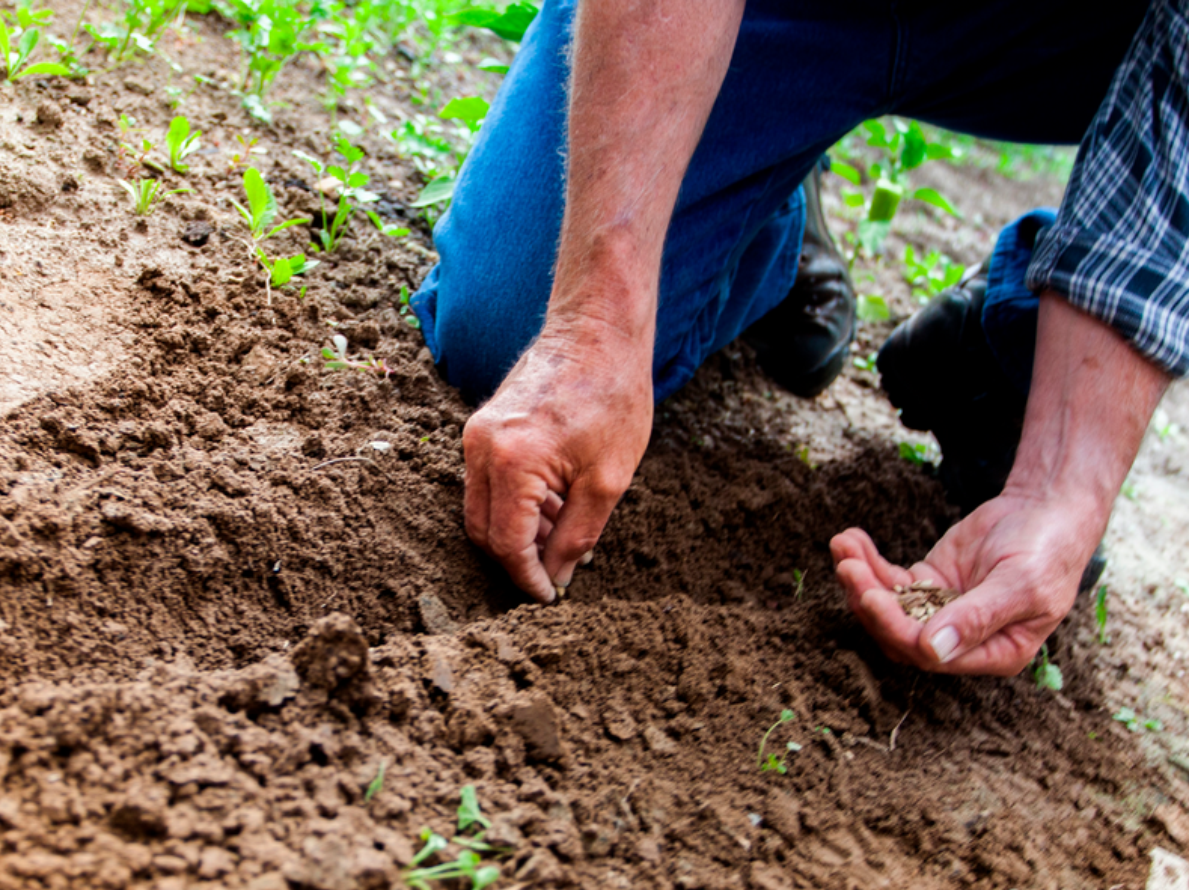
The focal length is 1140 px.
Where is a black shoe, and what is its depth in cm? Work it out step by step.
Pixel: (962, 398)
Endpoints: (921, 309), (1078, 589)
Size in pixels = √((1078 − 921)² + (589 − 309)²) = 321 px
Physical size ≈ 19.0 cm
Depth = focal length × physical size ÷ size in pixels = 1140 × 19.0 ÷ 321 = 67.5 cm
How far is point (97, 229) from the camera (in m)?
0.580
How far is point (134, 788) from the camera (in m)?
0.364
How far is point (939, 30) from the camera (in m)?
0.581
